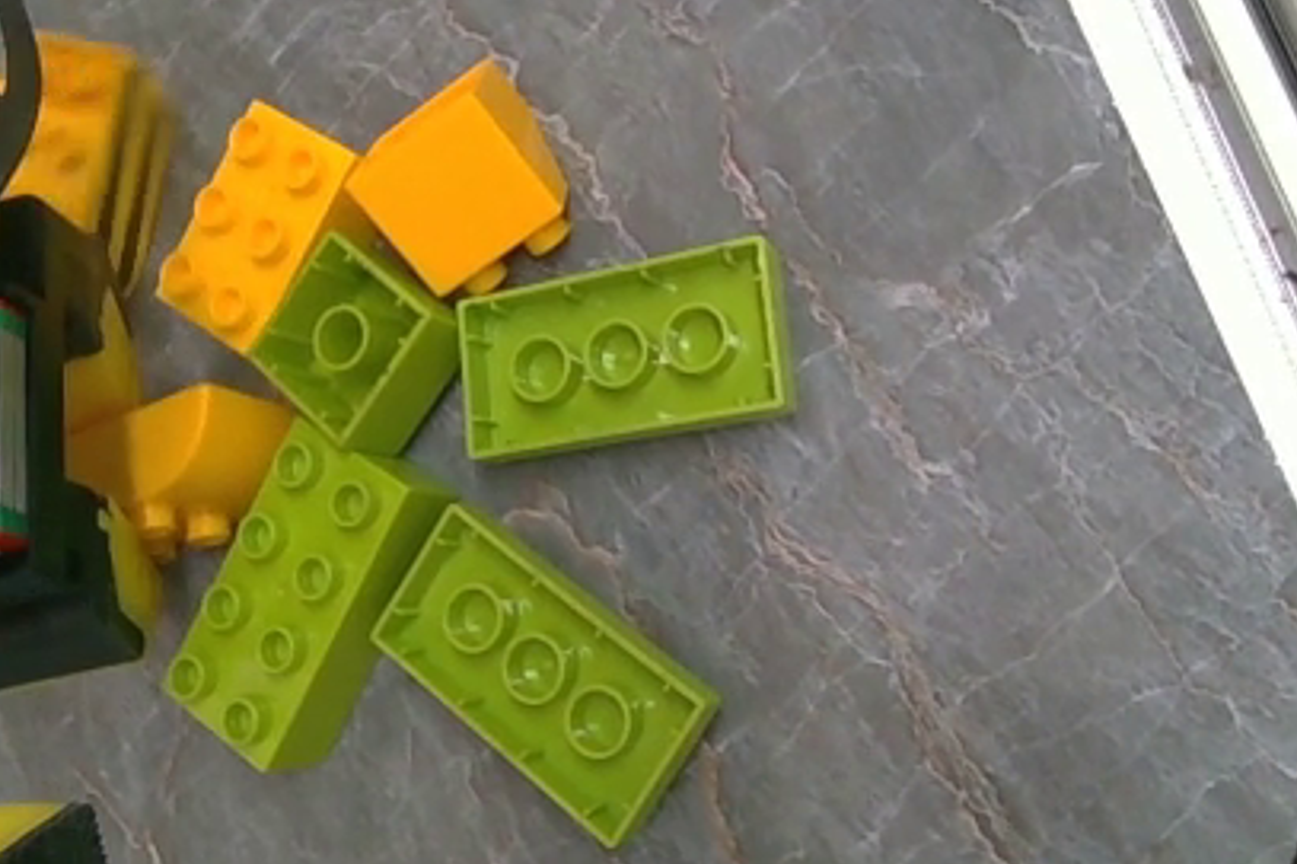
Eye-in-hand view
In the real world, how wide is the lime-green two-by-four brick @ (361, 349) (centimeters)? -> Looks like 3.6cm.
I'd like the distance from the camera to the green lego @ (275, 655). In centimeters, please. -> Around 24.4cm.
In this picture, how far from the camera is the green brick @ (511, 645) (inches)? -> Close to 9.2in.
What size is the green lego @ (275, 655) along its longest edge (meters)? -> I'd put the green lego @ (275, 655) at 0.063m.
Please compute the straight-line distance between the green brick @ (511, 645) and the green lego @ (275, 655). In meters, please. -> Estimated: 0.049m.
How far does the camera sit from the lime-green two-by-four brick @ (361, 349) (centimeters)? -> It's roughly 24.4cm from the lens.
